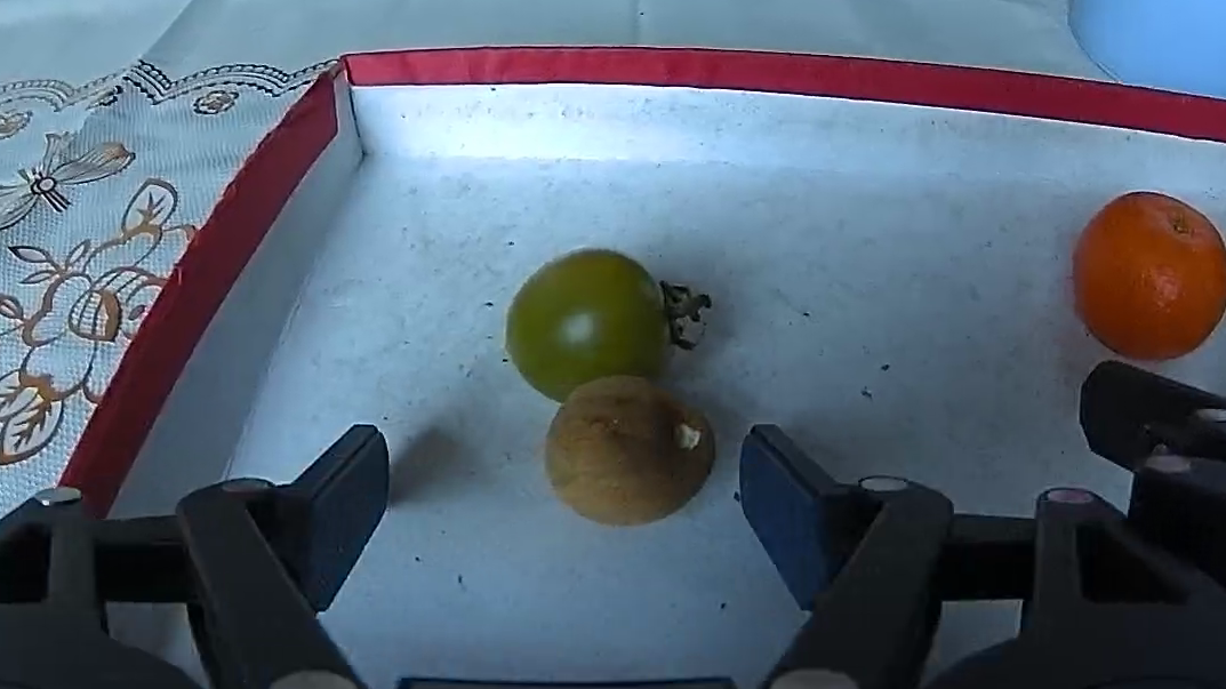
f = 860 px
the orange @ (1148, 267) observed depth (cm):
16.8
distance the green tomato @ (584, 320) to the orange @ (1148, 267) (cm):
13.4
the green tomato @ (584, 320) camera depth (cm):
16.8
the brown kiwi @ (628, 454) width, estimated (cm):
3.0
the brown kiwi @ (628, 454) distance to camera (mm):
149
